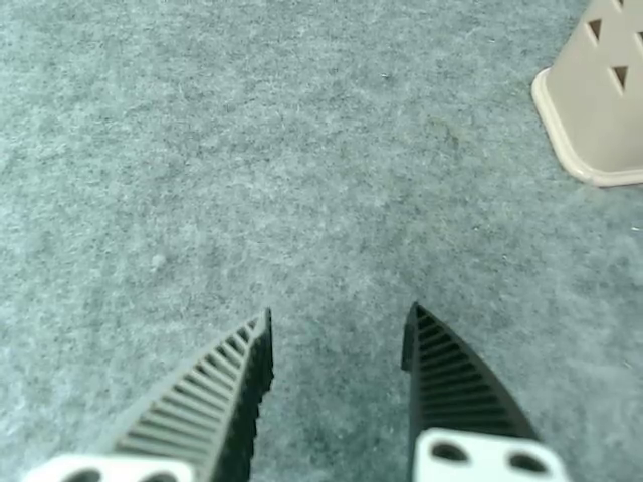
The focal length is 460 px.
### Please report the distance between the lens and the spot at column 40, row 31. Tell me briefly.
Depth: 0.198 m.

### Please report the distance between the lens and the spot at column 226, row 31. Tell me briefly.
Depth: 0.207 m.

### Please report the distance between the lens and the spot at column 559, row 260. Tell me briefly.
Depth: 0.172 m.

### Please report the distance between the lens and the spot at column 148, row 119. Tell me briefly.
Depth: 0.186 m.

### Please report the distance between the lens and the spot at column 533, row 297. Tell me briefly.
Depth: 0.166 m.

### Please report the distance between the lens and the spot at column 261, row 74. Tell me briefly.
Depth: 0.199 m.

